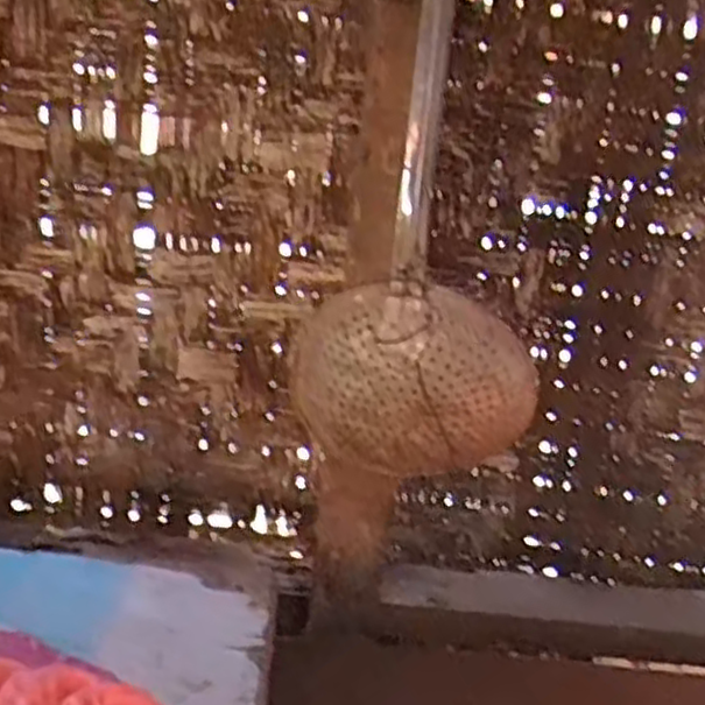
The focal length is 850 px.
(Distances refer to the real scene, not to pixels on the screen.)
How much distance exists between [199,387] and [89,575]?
0.775ft

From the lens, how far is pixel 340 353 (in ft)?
2.05

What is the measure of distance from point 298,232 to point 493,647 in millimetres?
442

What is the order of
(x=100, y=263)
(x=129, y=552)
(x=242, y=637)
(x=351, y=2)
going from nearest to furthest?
(x=242, y=637) → (x=351, y=2) → (x=100, y=263) → (x=129, y=552)

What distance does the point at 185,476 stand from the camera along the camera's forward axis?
0.88 m

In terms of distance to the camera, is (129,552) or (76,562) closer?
(76,562)

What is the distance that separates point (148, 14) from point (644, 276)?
510 millimetres

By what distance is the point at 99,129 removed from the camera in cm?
73.3

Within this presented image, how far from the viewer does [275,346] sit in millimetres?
830

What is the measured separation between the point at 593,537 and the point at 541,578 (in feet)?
0.23

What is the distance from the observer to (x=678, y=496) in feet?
2.90

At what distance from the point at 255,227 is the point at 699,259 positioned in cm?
41.6

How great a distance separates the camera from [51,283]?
788mm

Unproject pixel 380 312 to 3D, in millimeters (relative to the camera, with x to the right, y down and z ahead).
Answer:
(20, -28, 601)

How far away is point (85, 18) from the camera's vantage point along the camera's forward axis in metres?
0.70

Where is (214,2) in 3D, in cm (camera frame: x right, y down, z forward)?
(-11.6, -29.5, 70.4)

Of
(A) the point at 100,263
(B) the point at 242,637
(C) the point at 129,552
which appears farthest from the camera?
(C) the point at 129,552

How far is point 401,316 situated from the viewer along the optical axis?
0.60m

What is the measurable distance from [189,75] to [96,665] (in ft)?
1.54

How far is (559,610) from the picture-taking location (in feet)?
3.00

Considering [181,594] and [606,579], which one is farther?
[606,579]

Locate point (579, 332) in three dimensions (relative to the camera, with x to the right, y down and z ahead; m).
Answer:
(0.223, -0.020, 0.832)

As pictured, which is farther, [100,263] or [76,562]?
[100,263]
